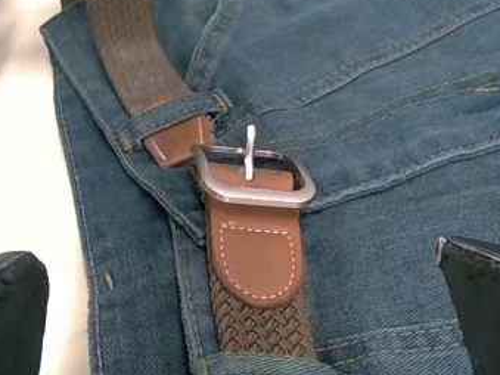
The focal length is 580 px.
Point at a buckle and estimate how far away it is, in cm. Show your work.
Position in the image: (223, 192)
Opposite edges: (195, 161), (306, 170)
Apparent size = √((306 - 195)² + (170 - 161)²) = 111 px
Actual size ≈ 3.8 cm
Distance = focal length × actual size / apparent size = 580 × 3.8 / 111 = 19.9 cm
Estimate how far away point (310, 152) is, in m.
0.224
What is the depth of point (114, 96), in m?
0.246
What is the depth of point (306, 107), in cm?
24.6
